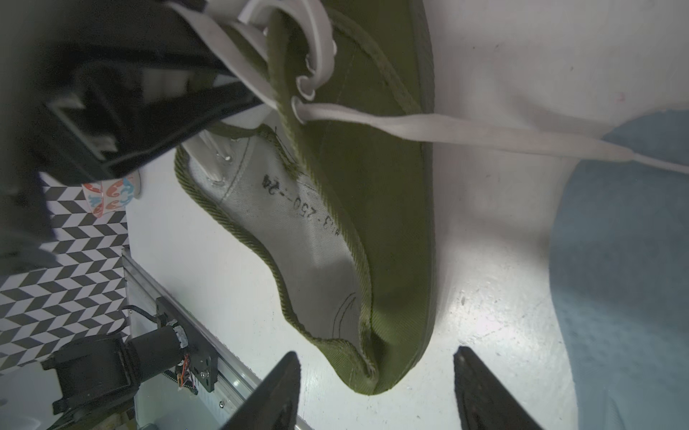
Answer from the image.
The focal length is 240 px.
the surface at 482,410 z-depth (mm):
72
the surface at 235,268 or the light blue insole at 626,261 farther away:
surface at 235,268
farther target (the surface at 507,183, the surface at 382,408):
surface at 382,408
measured distance the light blue insole at 626,261 to the surface at 235,268 (mm):
313
true distance the surface at 421,165 to the surface at 92,256 (mm):
719
depth reading for the surface at 92,256 (mm):
520
the surface at 623,72 depth estimate (mm):
101
